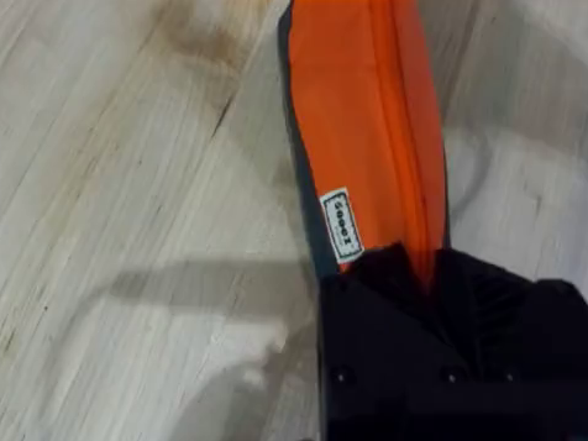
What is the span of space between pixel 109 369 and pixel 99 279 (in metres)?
0.050

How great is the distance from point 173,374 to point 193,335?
2.3 cm

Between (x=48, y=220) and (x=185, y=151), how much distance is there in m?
0.088

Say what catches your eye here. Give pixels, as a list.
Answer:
- small white label (341, 225)

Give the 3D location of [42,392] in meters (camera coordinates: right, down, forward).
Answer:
(-0.135, 0.092, 0.246)

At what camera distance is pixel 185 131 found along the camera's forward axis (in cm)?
28.4

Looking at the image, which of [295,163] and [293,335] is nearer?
[293,335]

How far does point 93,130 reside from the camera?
281 millimetres

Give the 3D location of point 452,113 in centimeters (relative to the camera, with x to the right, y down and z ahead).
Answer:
(10.7, -7.2, 29.8)

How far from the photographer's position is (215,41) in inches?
11.80

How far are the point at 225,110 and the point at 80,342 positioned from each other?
0.526ft

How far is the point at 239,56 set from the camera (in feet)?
0.979

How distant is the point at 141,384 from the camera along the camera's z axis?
0.249m

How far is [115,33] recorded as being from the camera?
297mm

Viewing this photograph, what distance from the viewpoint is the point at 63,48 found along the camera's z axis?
292mm

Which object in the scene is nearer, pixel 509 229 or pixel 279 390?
pixel 279 390

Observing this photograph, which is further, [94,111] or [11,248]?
[94,111]

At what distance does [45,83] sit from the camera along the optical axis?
0.940 ft
